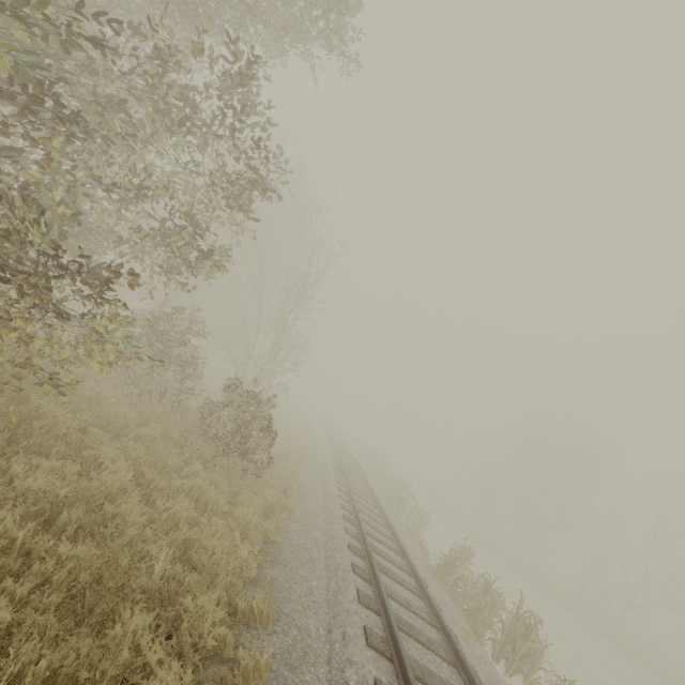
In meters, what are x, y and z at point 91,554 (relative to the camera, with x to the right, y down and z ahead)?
(-2.79, 2.36, 3.80)

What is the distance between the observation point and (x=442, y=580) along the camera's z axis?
431 inches

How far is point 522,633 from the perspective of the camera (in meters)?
9.02

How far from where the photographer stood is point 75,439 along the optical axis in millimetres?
5684

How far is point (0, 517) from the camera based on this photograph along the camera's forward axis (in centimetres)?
371

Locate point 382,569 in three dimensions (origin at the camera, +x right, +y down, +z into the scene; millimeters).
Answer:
(920, 5214, 7852)

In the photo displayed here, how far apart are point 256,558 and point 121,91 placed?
7.94 metres

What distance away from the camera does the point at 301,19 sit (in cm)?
752

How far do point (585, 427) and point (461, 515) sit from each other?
1752 cm

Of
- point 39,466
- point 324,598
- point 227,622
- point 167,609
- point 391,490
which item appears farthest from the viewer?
point 391,490

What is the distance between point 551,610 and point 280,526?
25.2m

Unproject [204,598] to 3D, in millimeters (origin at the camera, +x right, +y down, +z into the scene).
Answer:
(-1568, 2922, 3904)

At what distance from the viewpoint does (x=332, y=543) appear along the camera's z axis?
7859 mm

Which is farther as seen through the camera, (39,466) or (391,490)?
(391,490)

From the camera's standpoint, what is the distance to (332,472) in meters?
15.2

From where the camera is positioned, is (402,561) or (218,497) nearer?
(218,497)

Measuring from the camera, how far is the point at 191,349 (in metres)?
10.6

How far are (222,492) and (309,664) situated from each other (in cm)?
390

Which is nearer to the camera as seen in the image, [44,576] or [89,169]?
[44,576]

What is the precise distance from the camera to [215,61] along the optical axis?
477 centimetres

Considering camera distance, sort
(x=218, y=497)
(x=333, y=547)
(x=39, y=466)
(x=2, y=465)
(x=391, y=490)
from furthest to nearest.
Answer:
(x=391, y=490) → (x=333, y=547) → (x=218, y=497) → (x=39, y=466) → (x=2, y=465)

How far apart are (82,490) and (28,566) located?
1.00 m
